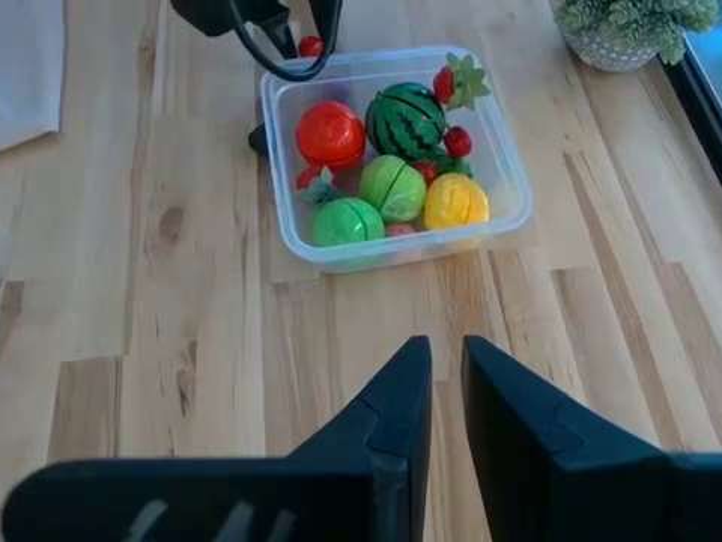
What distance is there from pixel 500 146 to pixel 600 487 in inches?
14.17

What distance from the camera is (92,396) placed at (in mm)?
348

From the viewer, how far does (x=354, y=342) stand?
14.42 inches

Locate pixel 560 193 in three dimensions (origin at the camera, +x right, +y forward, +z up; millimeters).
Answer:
(182, 430, 71)

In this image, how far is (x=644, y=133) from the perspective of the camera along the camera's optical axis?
464 millimetres

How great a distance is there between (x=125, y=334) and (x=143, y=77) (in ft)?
0.86

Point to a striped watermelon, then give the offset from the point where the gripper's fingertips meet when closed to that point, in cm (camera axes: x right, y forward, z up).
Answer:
(408, 116), offset (1.9, 27.1, 14.0)

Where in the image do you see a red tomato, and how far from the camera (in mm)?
(330, 134), 406 mm

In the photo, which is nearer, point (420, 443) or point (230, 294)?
point (420, 443)

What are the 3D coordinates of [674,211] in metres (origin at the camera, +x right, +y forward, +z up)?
(0.289, 0.423, 0.055)

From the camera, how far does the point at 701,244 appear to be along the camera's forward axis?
40.8 centimetres

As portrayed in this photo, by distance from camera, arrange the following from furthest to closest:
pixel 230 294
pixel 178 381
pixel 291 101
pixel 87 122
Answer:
1. pixel 87 122
2. pixel 291 101
3. pixel 230 294
4. pixel 178 381

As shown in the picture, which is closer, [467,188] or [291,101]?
[467,188]

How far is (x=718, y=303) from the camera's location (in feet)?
1.26

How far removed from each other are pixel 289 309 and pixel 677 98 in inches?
17.96

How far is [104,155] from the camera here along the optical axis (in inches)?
17.36

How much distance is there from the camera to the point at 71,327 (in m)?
0.37

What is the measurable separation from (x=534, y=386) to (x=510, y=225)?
0.944 feet

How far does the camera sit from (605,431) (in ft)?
0.20
